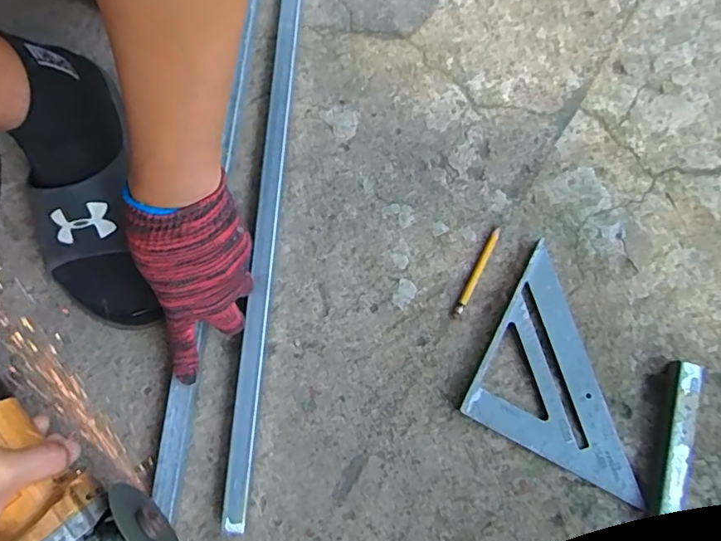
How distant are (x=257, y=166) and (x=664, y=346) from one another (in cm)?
42.8

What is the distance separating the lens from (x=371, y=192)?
525mm

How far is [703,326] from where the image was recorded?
1.590ft

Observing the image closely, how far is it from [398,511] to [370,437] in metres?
0.067

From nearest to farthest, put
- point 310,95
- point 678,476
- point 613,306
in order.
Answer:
point 678,476
point 613,306
point 310,95

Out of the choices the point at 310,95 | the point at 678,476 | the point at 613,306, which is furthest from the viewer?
the point at 310,95

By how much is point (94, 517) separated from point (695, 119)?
0.648m

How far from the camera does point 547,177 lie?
0.522m

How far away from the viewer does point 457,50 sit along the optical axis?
55.3 cm

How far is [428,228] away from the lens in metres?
0.515

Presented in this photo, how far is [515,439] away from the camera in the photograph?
46.6 cm

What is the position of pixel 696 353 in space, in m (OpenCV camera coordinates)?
(0.312, 0.077, 0.481)

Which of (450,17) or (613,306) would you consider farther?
(450,17)

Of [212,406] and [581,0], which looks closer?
[212,406]

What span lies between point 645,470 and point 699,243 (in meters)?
0.221

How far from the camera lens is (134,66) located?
296 mm

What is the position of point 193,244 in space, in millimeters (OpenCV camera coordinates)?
(-128, -20, 404)

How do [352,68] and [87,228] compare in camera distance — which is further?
[352,68]

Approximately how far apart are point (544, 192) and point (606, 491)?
281mm

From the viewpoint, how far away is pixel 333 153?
53.6cm

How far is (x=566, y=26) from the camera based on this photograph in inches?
21.75

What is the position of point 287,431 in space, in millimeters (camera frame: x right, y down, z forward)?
(-67, 147, 479)

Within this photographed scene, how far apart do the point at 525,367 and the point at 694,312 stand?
17.0 cm
